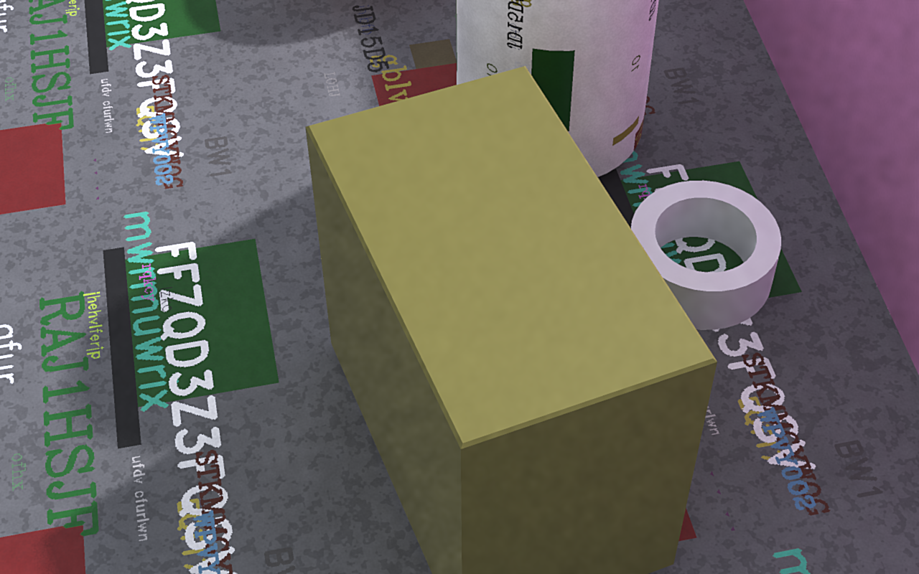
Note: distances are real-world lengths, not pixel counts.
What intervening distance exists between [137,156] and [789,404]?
0.782 feet

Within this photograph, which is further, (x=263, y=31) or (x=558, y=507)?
(x=263, y=31)

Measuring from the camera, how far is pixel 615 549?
0.383 m

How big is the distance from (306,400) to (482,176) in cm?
10.9

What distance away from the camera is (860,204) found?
0.474 meters

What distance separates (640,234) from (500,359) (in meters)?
0.139

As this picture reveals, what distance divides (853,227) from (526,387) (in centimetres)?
19.9

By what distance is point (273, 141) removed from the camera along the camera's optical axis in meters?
0.514

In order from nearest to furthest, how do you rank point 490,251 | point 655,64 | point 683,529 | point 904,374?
point 490,251 → point 683,529 → point 904,374 → point 655,64

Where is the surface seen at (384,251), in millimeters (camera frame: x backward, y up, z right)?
(-353, 9, -18)

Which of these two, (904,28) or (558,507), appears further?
(904,28)

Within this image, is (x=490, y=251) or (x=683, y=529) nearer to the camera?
(x=490, y=251)

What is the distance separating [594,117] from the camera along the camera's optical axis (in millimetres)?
470

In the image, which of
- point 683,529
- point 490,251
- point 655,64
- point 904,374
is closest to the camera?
point 490,251

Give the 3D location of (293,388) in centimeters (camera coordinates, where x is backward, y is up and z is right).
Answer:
(-44.4, -3.1, -5.1)

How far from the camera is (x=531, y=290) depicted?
34.5cm

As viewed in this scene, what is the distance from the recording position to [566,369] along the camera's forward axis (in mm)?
330

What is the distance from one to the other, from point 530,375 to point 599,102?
0.161 m

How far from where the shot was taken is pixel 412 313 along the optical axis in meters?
0.341

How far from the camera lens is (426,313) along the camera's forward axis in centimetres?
34.1

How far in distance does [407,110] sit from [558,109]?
0.300ft

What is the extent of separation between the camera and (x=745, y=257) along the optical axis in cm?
47.3

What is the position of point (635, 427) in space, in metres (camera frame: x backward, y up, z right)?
(-0.340, -0.033, 0.041)
